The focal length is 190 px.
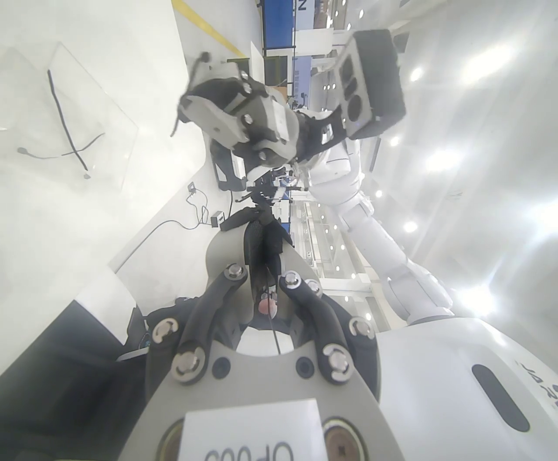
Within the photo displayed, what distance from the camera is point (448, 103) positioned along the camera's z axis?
3.707 meters

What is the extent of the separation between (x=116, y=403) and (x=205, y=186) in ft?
6.024

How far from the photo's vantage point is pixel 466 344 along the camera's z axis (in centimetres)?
31.5

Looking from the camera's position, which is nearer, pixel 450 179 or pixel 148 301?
pixel 148 301

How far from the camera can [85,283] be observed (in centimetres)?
22.3

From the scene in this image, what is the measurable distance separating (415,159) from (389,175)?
69.3cm

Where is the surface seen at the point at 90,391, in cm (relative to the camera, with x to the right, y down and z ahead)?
(-42.6, 38.8, 46.4)

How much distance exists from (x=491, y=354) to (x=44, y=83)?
0.651 meters

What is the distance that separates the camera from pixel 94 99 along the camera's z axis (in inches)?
9.20

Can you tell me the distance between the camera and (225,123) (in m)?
0.154

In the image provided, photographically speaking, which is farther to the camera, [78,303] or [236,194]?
[236,194]

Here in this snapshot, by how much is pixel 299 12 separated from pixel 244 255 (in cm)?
645.1

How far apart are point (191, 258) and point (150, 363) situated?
1.865 m

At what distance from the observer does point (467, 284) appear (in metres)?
3.638

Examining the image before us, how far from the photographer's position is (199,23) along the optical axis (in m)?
1.844

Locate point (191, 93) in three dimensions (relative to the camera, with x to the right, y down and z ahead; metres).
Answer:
(-0.057, -0.100, 0.143)

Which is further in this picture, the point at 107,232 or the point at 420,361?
the point at 420,361

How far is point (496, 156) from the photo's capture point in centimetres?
314.4

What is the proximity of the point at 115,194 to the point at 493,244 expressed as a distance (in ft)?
16.388

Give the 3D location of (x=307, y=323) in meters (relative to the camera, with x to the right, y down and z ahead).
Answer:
(0.016, 0.037, 0.077)

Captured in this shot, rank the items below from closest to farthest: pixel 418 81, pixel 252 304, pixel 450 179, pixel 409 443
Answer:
1. pixel 252 304
2. pixel 409 443
3. pixel 450 179
4. pixel 418 81

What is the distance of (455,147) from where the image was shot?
11.980ft

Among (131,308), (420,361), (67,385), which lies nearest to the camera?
(420,361)
